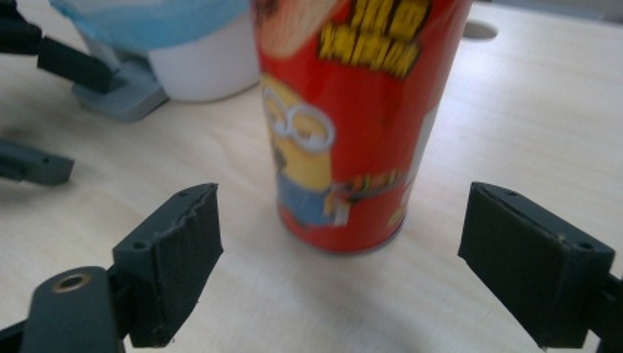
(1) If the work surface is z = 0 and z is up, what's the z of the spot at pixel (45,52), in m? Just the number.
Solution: 0.042
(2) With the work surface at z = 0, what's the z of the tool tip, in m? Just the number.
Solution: 0.050
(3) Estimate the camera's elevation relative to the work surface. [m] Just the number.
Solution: 0.138
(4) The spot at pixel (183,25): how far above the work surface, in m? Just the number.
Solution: 0.061
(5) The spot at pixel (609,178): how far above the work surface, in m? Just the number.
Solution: 0.000
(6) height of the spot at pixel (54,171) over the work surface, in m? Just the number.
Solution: 0.017
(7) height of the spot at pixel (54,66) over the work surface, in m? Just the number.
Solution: 0.033
